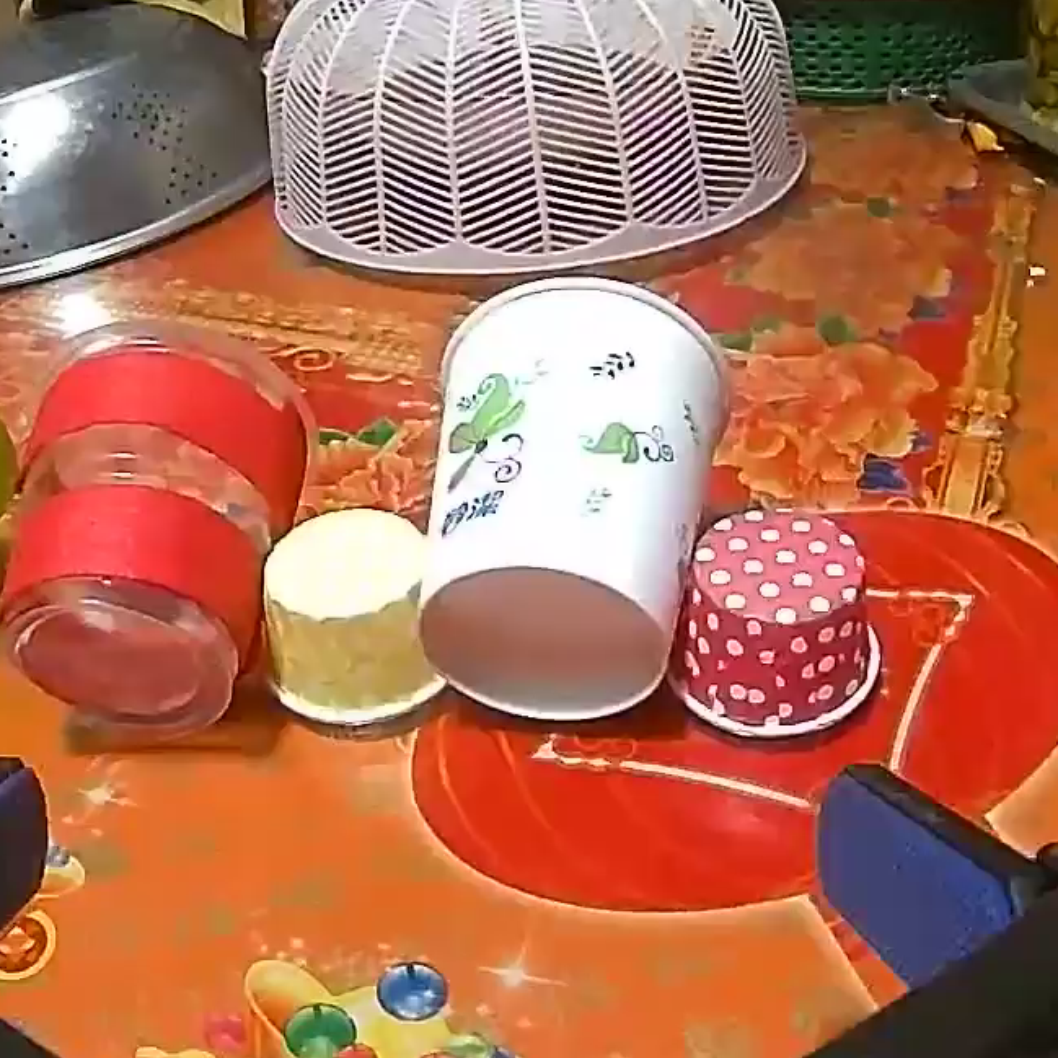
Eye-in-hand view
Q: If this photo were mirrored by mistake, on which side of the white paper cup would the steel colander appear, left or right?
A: Right
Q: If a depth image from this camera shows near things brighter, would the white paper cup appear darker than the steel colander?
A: No
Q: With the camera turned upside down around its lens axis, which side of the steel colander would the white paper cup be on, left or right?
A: Left
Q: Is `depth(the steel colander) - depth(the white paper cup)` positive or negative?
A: Positive
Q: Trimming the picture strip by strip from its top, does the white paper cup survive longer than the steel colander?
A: Yes
